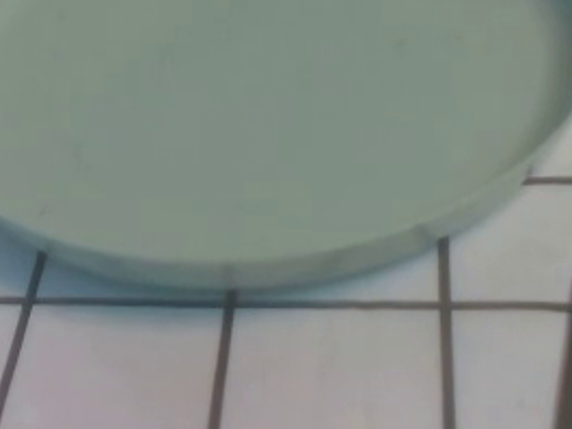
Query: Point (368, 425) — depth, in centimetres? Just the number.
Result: 28.0
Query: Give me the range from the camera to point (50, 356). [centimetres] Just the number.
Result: 29.9
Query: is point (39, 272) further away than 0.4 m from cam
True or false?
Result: false
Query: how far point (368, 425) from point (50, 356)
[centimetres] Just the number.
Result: 7.4
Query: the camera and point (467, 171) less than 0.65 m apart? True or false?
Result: true
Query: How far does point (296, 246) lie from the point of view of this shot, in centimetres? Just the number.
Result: 31.4
